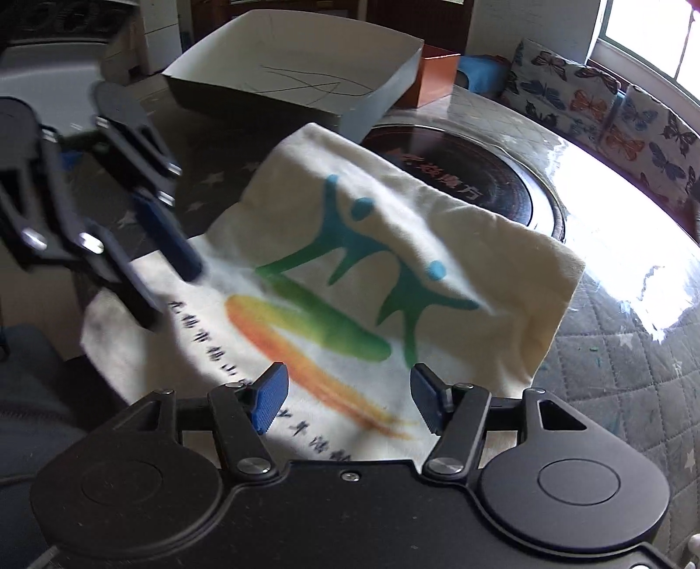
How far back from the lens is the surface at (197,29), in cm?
275.8 cm
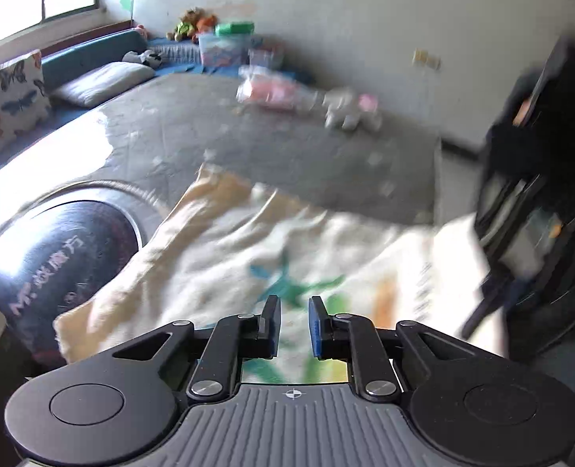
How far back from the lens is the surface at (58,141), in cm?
40.1 cm
